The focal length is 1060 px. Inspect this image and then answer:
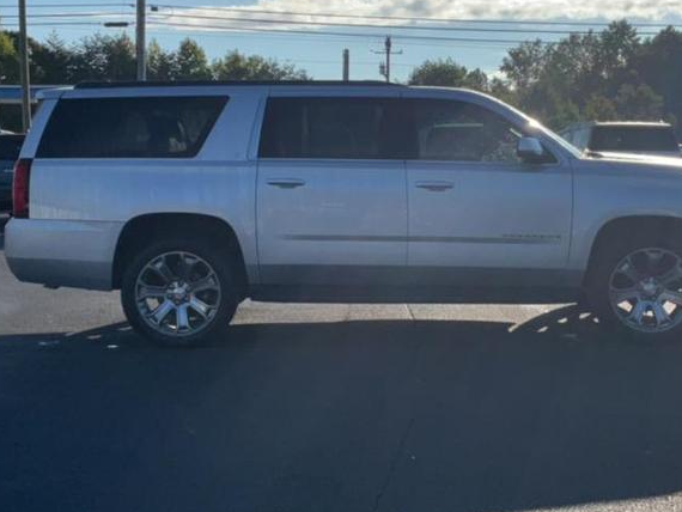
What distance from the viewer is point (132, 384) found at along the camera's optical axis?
7429mm

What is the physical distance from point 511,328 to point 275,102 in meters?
2.92

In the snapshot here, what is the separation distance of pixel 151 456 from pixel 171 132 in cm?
346

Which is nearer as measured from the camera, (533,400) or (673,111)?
(533,400)

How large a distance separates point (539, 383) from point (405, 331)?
6.86ft

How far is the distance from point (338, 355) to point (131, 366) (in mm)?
1575

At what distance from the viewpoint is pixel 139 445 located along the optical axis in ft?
19.7

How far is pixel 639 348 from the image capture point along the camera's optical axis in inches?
331

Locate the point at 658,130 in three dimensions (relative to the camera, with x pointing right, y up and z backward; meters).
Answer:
(5.69, 2.24, -18.71)

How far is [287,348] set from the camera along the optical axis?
8.58 metres

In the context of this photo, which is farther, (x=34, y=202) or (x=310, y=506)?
(x=34, y=202)

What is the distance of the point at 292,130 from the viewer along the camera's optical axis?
27.8 ft

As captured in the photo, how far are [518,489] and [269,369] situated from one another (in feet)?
9.72

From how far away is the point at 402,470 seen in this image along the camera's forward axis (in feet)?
18.1

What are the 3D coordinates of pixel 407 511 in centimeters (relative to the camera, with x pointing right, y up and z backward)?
(31, -119, -497)

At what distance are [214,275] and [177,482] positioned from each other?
10.7 feet

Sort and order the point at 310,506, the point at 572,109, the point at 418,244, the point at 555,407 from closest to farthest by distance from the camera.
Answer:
1. the point at 310,506
2. the point at 555,407
3. the point at 418,244
4. the point at 572,109

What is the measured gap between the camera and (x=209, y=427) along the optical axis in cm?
635

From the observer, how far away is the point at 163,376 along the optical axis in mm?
7666

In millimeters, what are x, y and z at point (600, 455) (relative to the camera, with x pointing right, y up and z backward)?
(1411, -1084, -5772)

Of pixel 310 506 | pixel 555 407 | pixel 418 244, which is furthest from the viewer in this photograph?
pixel 418 244

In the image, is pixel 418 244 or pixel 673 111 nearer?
pixel 418 244

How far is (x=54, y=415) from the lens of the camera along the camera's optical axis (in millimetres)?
6616
